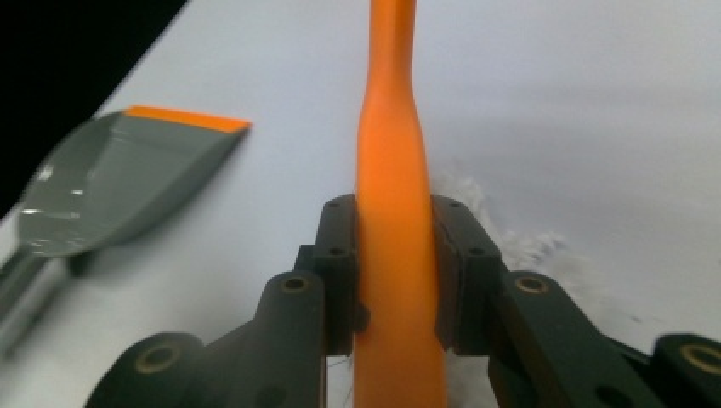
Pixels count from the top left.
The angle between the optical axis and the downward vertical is 37°.
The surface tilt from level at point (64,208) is 60°.
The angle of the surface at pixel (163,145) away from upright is 84°.
